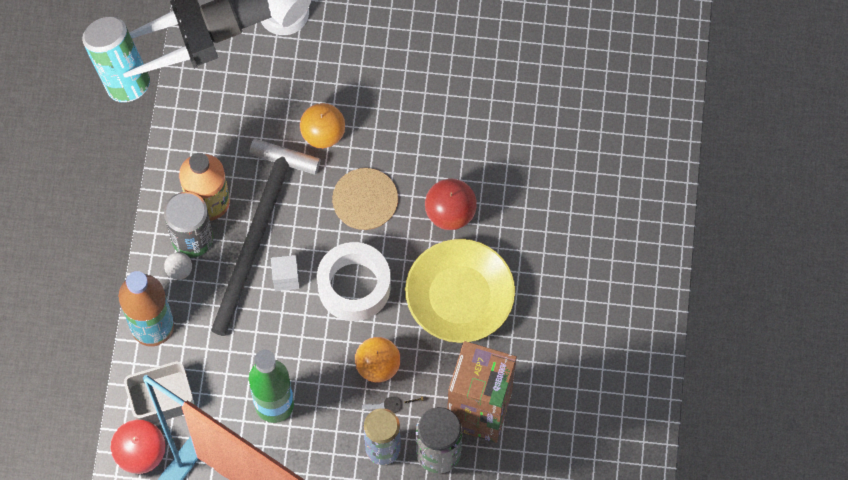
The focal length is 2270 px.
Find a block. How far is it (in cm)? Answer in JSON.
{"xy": [285, 273], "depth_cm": 349.2}
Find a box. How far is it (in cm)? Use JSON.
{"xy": [481, 390], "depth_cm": 327.0}
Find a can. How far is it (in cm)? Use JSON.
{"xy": [115, 58], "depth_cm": 327.3}
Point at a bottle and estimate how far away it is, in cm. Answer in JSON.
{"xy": [206, 182], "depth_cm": 345.9}
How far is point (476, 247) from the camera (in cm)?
354.2
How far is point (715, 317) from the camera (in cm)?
431.7
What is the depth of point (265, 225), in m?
3.555
